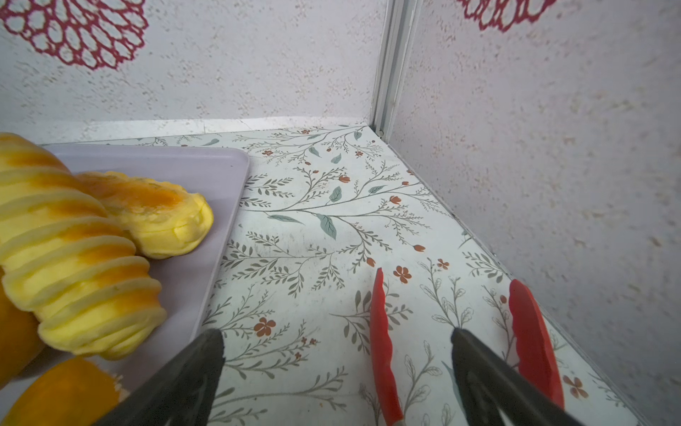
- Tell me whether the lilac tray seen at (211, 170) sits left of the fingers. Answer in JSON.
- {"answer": true}
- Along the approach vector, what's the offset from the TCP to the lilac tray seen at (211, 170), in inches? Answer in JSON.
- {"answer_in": 9.4}
